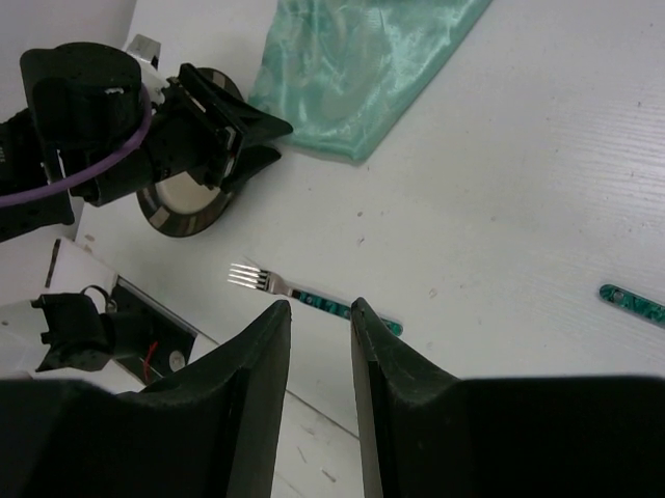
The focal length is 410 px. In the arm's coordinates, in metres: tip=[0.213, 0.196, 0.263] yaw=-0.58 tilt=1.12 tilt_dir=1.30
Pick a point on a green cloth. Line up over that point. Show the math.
Green cloth: pixel (347, 62)
Where the gripper would land: (481, 309)
Error right in the picture ≈ -0.115 m
Error up in the picture ≈ 0.259 m
Picture right, in the arm's axes = (cos(yaw), sin(yaw)) = (cos(-0.58), sin(-0.58)) = (0.836, -0.548)
Picture up, in the arm's axes = (-sin(yaw), cos(yaw)) = (0.548, 0.836)
Move = error right · picture right + error up · picture up = -0.115 · (0.836, -0.548) + 0.259 · (0.548, 0.836) = (0.046, 0.280) m
Goal = tip + move = (0.213, 0.196) + (0.046, 0.280) = (0.259, 0.476) m
Distance to move = √(0.046² + 0.280²) = 0.284 m
Lined up already (within 0.02 m)? 0.284 ≥ 0.02, so no
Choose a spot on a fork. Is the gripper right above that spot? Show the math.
Fork: pixel (250, 277)
Where the gripper would land: (481, 309)
Error right in the picture ≈ -0.260 m
Error up in the picture ≈ 0.043 m
Picture right, in the arm's axes = (cos(yaw), sin(yaw)) = (cos(-0.58), sin(-0.58)) = (0.836, -0.548)
Picture up, in the arm's axes = (-sin(yaw), cos(yaw)) = (0.548, 0.836)
Move = error right · picture right + error up · picture up = -0.260 · (0.836, -0.548) + 0.043 · (0.548, 0.836) = (-0.194, 0.178) m
Goal = tip + move = (0.213, 0.196) + (-0.194, 0.178) = (0.019, 0.374) m
Distance to move = √((-0.194)² + 0.178²) = 0.263 m
Lined up (within 0.02 m)? 0.263 ≥ 0.02, so no
